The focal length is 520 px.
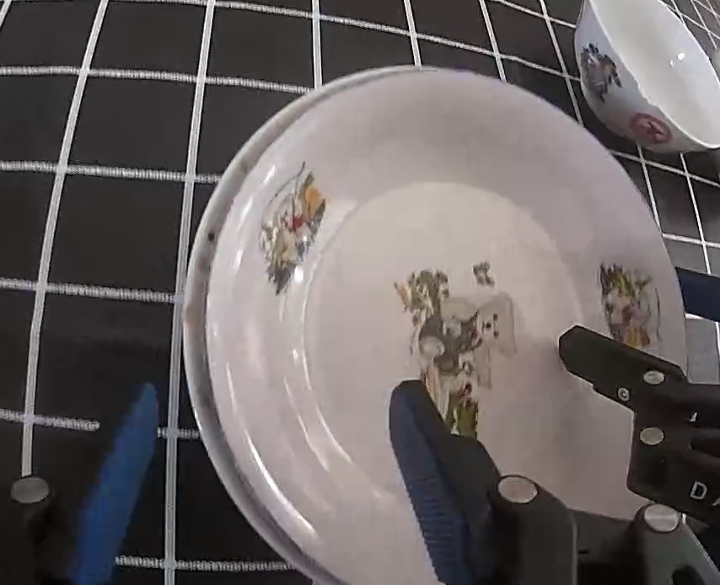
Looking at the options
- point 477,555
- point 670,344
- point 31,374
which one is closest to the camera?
point 477,555

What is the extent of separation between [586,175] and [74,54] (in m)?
0.222

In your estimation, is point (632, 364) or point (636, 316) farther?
point (636, 316)

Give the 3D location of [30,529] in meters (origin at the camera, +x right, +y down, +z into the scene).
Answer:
(-0.047, 0.037, 0.060)

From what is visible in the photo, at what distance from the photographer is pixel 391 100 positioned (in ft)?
0.547

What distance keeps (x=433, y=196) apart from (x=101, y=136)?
131mm

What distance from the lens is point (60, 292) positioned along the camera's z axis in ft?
0.527

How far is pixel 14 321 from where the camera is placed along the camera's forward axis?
15.2 centimetres

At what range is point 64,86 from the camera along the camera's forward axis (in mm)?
177

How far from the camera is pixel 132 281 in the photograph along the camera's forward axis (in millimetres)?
171

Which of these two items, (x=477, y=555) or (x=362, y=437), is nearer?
(x=477, y=555)

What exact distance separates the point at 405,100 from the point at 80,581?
164 mm

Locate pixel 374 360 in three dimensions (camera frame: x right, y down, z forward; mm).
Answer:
(5, 22, 171)

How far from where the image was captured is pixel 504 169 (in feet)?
0.639

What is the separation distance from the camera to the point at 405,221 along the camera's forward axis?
184mm

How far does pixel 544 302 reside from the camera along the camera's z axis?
0.651ft

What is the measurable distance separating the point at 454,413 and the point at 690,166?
0.878 ft

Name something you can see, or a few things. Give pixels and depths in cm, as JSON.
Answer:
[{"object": "bear plate", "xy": [432, 330], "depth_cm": 18.0}, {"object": "checked tablecloth", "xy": [94, 26], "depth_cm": 18.7}]
